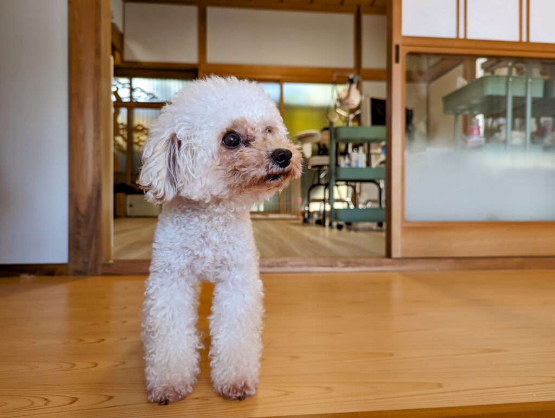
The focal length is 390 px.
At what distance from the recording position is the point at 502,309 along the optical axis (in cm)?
133

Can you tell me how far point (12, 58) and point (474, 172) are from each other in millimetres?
2393

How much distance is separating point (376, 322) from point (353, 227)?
131 inches

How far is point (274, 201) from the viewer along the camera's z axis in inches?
264

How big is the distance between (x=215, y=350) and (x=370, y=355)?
0.39m

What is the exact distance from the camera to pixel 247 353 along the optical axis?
2.61 ft

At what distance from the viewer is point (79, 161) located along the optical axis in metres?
1.85

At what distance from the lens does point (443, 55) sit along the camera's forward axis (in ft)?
6.92

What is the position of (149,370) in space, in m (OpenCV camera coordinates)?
(-0.25, 0.32, 0.77)

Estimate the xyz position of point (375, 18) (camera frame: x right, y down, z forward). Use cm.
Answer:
(163, -316, 651)

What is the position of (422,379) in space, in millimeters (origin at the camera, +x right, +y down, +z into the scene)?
(306, 359, 830)

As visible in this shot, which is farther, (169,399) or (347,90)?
(347,90)

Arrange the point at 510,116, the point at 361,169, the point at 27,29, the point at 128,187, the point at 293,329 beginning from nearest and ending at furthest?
the point at 293,329 → the point at 27,29 → the point at 510,116 → the point at 361,169 → the point at 128,187

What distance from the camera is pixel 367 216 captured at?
3877 mm

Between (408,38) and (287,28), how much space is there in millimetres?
4810

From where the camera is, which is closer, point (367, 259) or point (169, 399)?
point (169, 399)

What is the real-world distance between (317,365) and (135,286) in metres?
1.03

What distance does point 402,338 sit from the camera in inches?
42.1

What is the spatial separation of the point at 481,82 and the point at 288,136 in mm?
1698

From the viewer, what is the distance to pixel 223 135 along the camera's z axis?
31.2 inches

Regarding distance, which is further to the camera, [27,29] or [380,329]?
[27,29]

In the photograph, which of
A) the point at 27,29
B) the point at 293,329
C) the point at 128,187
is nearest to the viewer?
the point at 293,329

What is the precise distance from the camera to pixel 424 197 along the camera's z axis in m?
2.14
